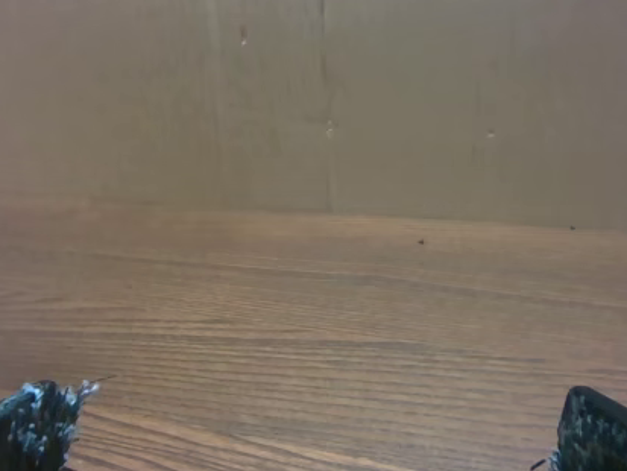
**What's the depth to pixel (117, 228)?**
around 0.650 meters

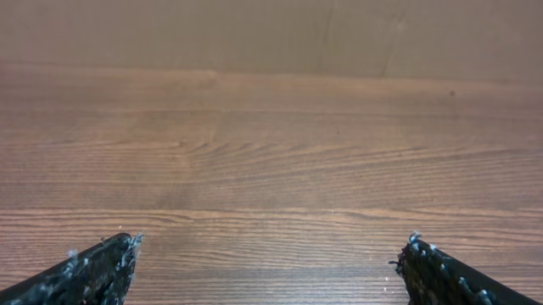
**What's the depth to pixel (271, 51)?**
around 0.574 meters

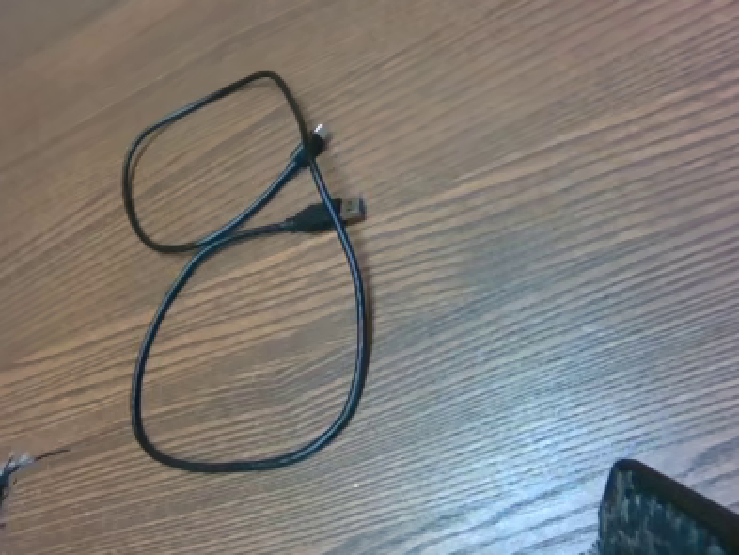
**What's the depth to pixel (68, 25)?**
around 0.584 meters

